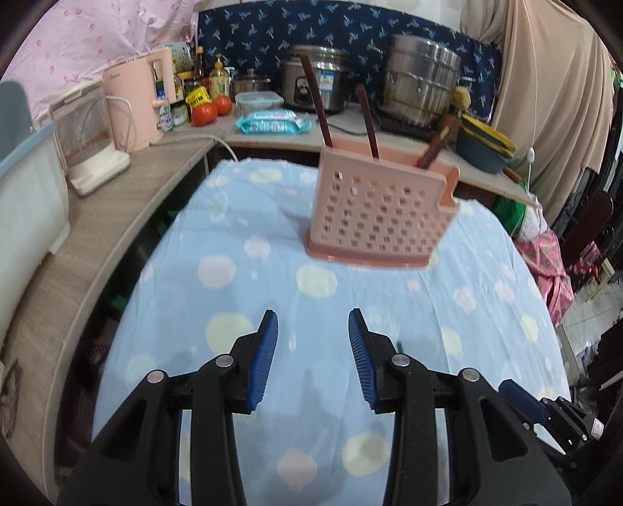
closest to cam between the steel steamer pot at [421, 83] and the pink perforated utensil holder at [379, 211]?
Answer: pink perforated utensil holder
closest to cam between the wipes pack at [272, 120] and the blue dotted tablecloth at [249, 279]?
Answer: blue dotted tablecloth
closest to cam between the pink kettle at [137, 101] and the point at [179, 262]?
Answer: point at [179, 262]
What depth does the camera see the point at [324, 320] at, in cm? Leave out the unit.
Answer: 25.1
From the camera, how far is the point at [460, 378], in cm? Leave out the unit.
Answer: 6.2
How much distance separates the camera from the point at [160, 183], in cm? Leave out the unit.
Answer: 33.0
